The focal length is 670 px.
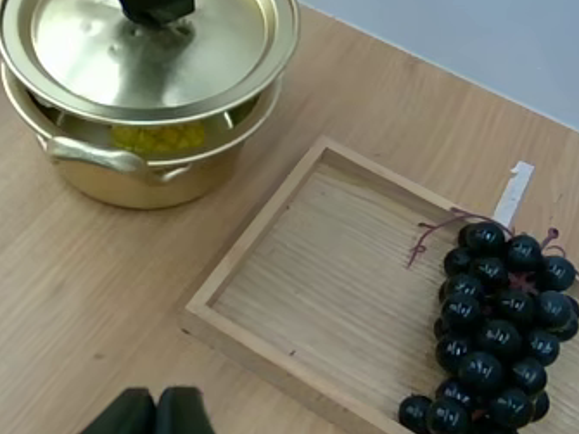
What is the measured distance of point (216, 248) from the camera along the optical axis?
1.349 ft

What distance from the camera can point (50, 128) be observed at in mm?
348

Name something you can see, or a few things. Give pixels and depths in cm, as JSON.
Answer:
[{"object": "yellow pineapple", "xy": [147, 134], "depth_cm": 34.8}, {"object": "lid", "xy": [85, 49], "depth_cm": 35.1}]

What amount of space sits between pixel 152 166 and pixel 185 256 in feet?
0.243

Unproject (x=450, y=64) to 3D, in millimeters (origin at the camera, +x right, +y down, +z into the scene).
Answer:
(126, -120, 546)

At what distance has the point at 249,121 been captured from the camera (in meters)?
0.376

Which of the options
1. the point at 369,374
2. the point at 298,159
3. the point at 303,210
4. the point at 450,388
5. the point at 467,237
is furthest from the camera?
the point at 298,159

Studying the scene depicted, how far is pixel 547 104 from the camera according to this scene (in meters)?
0.528

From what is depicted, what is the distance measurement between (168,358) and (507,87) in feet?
1.118

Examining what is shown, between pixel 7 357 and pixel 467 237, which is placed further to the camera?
pixel 467 237

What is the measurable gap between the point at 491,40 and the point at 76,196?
323mm

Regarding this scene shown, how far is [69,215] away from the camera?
0.406m

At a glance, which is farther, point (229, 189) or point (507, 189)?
point (507, 189)

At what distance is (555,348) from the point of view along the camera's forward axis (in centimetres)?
35.0

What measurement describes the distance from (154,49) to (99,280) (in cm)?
13.5

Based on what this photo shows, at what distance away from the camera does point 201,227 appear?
0.418 m

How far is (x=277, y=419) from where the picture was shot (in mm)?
353

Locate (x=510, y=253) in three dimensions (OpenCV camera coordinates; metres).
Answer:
(0.123, 0.021, 0.386)
